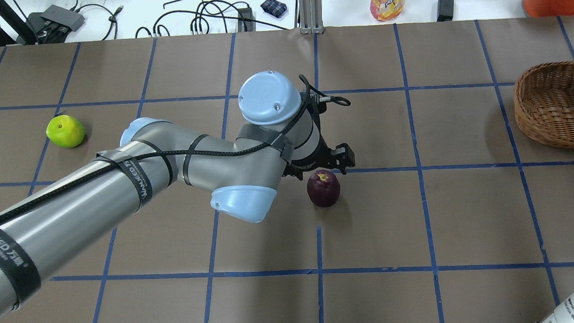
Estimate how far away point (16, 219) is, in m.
0.313
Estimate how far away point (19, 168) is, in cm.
94.4
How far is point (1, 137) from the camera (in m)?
0.988
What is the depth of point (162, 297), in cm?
77.8
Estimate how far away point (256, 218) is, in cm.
46.5
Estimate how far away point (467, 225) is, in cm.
80.9
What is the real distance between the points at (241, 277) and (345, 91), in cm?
55.1
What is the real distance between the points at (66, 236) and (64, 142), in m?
0.716
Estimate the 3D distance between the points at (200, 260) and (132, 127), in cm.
41.0
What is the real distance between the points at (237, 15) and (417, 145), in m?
0.740
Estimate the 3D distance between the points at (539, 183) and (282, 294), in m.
0.641
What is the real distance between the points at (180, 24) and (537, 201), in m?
1.192
